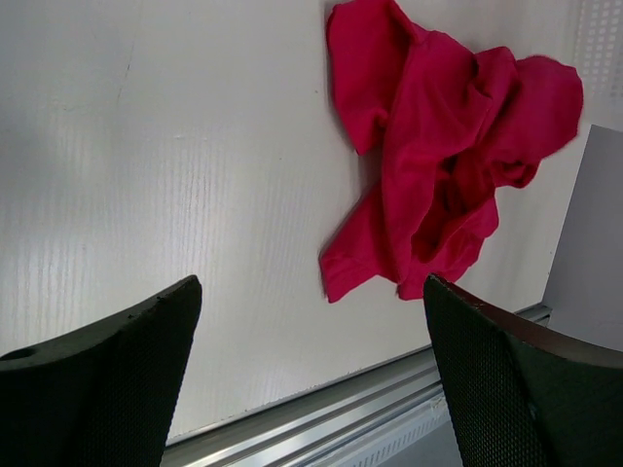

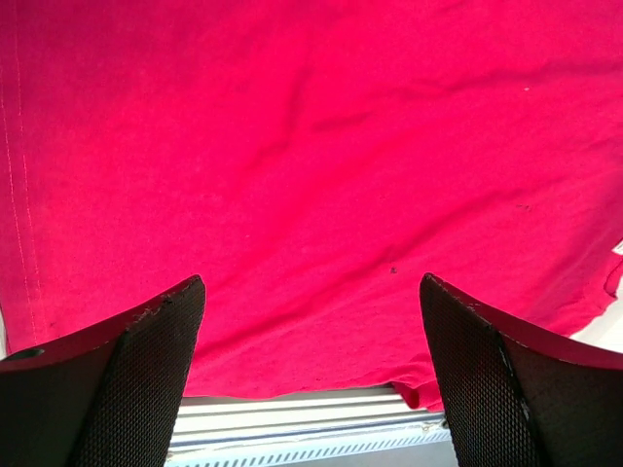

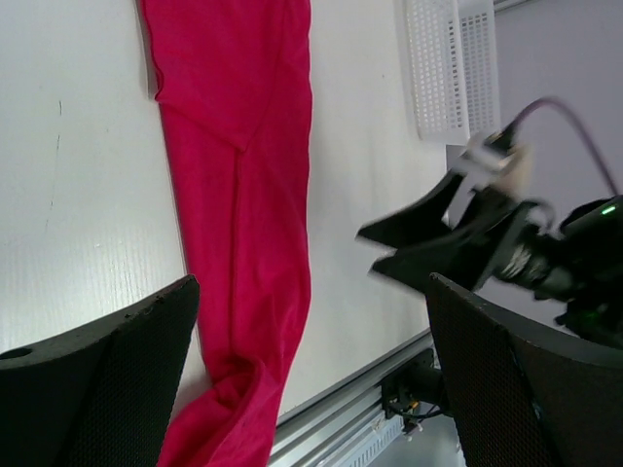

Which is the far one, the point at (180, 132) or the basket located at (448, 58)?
basket located at (448, 58)
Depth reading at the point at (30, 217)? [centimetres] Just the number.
26.2
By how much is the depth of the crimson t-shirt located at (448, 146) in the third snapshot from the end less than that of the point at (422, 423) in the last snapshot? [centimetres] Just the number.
44.7
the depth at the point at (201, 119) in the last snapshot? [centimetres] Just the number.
36.0
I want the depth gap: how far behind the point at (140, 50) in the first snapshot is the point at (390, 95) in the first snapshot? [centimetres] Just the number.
9.8
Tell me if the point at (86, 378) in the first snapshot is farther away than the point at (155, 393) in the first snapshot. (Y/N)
N
